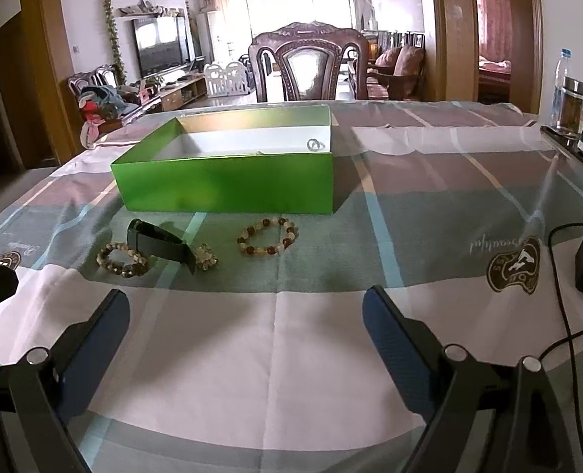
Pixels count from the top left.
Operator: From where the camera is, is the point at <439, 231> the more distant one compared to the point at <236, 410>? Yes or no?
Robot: yes
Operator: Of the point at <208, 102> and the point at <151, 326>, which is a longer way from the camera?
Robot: point at <208, 102>
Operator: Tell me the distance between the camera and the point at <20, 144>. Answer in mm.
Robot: 2725
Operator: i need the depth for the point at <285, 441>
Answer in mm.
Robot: 157
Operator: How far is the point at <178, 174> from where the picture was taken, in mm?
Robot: 329
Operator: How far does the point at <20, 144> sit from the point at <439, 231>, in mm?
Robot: 4548
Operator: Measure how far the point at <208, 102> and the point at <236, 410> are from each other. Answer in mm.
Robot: 4769
